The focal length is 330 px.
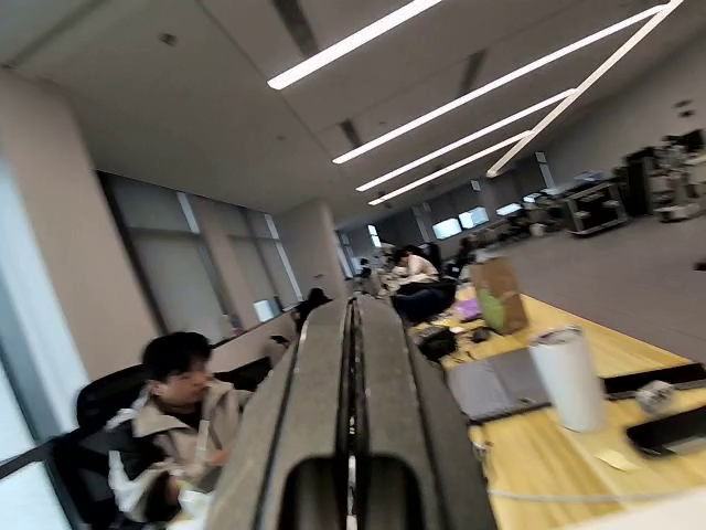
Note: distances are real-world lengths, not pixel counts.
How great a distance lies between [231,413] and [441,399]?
1.359 meters

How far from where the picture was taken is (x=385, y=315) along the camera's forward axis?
0.083m

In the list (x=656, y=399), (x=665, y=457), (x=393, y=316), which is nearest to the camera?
(x=393, y=316)

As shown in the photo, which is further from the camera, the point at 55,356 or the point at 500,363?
the point at 55,356

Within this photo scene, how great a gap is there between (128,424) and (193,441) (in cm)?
20.5

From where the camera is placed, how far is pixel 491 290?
120.8 cm

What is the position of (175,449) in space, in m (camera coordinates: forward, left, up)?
(1.067, 0.561, -0.522)

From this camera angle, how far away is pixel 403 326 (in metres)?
0.079

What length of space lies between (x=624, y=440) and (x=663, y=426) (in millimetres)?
56

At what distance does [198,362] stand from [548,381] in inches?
40.94

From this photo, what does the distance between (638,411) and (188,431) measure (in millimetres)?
1195

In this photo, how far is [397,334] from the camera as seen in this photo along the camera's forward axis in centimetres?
7.6

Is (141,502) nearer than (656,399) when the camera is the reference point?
No

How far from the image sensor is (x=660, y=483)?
0.428 m

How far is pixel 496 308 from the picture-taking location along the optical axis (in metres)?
1.222

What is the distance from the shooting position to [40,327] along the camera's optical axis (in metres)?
1.510

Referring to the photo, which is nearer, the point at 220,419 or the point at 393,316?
the point at 393,316

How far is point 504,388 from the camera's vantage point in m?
0.808

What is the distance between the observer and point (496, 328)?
1250mm

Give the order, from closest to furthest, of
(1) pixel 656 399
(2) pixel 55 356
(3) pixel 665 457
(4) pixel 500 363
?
(3) pixel 665 457 < (1) pixel 656 399 < (4) pixel 500 363 < (2) pixel 55 356

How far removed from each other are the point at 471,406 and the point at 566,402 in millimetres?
226

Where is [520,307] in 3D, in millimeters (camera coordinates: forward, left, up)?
(1197, -600, -78)

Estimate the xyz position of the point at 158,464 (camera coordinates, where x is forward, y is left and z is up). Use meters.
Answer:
(1.018, 0.589, -0.542)
